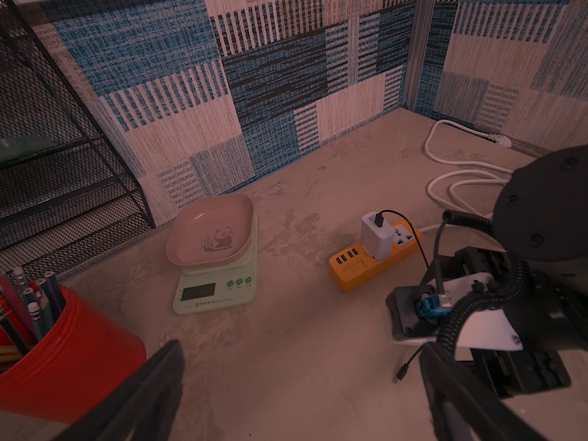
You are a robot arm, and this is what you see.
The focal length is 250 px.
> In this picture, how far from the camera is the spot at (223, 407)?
31 cm.
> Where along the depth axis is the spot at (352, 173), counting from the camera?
57 cm.
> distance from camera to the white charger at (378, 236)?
35 cm.
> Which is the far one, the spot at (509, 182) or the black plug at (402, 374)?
The black plug at (402, 374).
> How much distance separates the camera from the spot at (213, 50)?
46 cm.
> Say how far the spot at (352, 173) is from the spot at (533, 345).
45 cm.
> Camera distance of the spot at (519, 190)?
13 cm.
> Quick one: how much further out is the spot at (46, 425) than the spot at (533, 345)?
16 cm.
